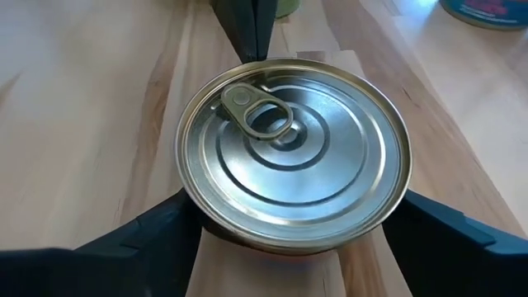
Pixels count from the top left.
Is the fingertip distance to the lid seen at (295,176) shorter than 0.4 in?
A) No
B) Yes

A

